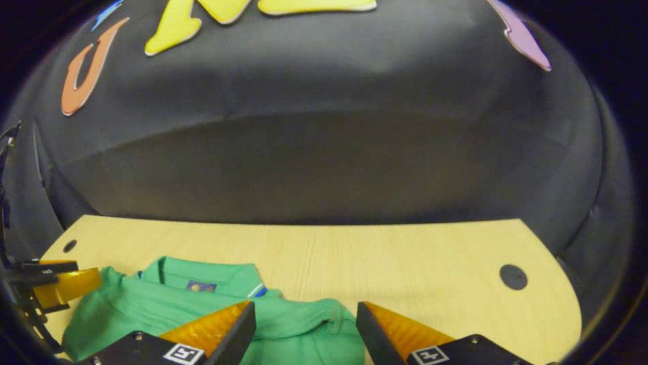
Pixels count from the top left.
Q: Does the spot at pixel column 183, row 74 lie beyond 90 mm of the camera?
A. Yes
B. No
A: A.
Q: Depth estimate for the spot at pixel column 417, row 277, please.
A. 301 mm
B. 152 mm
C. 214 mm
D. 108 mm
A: C.
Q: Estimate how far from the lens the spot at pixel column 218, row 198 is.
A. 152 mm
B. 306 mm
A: B.
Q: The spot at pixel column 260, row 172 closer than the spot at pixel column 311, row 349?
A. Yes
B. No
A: B.
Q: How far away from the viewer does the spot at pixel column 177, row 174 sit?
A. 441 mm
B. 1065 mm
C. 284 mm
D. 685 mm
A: C.
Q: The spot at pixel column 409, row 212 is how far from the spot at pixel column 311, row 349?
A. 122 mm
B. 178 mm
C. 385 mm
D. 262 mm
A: D.
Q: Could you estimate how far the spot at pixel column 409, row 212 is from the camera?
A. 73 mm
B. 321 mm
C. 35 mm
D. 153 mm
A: B.
